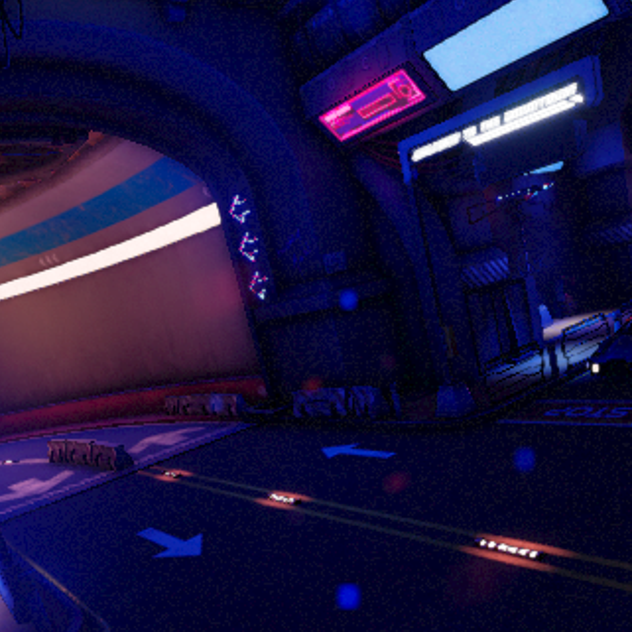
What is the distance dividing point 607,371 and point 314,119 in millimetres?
12029

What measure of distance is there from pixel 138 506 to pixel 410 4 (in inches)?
583

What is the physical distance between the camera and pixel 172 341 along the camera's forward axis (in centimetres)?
3142

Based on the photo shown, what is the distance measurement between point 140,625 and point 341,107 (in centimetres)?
1614

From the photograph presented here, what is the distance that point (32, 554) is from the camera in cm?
1447

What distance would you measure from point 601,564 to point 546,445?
5491mm

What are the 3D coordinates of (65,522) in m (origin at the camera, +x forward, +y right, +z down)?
(16.48, -6.67, 5.59)

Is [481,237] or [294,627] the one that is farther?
[481,237]

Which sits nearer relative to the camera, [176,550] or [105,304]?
[176,550]

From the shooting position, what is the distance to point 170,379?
3213 centimetres

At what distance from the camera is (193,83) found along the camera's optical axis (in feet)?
68.9

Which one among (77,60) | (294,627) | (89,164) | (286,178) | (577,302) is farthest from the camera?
(577,302)

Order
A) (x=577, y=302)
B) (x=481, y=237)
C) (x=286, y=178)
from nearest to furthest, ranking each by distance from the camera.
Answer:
(x=286, y=178) < (x=481, y=237) < (x=577, y=302)

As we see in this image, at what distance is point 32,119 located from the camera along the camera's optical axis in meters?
21.5

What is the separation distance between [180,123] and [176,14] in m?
3.59

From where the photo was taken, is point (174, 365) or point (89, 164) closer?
point (89, 164)

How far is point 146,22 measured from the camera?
19.0 meters

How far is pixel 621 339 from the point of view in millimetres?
16921

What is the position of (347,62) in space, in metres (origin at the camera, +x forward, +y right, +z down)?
(19.73, 0.98, -7.07)

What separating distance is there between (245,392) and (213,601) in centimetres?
1775

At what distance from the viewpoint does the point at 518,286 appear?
23600 millimetres

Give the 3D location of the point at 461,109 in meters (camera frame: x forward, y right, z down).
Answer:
(21.89, 4.83, -6.52)

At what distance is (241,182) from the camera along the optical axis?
2365 centimetres
